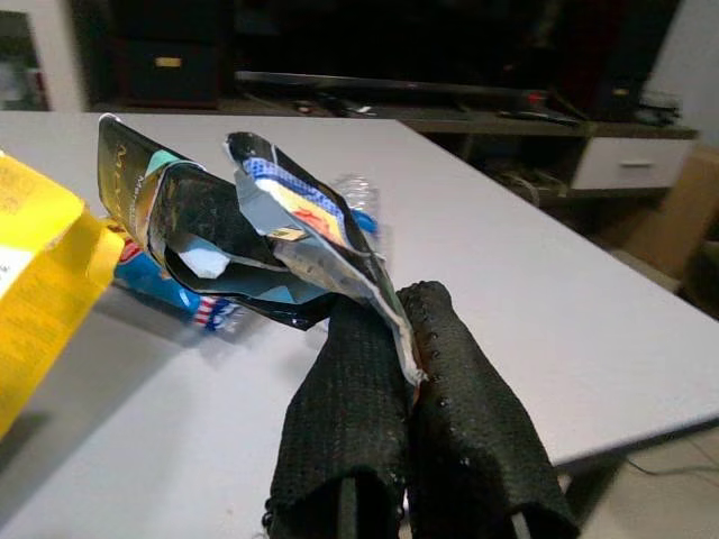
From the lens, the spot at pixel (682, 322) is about 15 inches away.
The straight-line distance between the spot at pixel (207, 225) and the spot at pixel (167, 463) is 6 inches.
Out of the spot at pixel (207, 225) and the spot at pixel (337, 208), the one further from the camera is the spot at pixel (207, 225).
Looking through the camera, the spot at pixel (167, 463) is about 8 inches away.
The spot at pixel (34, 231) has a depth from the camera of 8 inches.
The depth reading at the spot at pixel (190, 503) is 8 inches.
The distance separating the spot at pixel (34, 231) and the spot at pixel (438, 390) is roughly 8 inches.
